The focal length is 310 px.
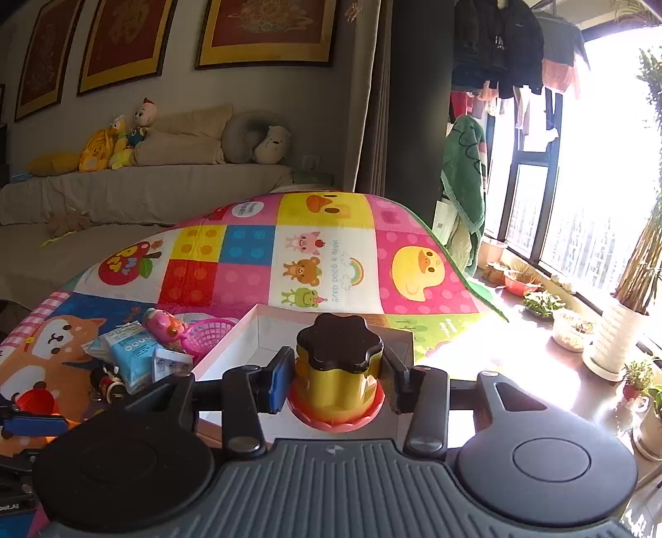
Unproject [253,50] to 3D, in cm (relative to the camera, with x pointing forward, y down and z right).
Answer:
(114.3, -110.9, -39.6)

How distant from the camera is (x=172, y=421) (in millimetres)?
61

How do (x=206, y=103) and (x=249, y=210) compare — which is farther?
(x=206, y=103)

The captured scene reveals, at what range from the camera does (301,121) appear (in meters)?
1.295

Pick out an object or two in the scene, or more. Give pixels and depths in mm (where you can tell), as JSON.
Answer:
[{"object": "red cup", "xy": [35, 401]}, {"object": "box", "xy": [232, 355], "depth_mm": 315}, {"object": "black flower-shaped lid", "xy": [339, 342], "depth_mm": 119}]

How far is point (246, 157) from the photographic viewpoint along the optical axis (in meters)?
1.225

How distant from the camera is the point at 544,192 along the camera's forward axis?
2.176 m

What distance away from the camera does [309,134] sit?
131.7 centimetres

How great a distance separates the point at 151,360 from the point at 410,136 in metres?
1.080

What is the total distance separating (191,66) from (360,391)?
1713 mm

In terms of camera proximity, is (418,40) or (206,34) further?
(206,34)

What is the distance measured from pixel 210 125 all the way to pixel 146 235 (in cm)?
58.3

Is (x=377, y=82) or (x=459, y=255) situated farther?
(x=459, y=255)

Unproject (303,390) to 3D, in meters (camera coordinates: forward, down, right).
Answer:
(0.117, 0.044, -0.013)

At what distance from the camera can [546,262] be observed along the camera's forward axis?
89.56 inches

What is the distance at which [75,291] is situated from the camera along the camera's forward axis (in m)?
0.435

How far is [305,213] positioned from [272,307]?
1.032 ft

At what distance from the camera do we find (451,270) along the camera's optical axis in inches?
24.36
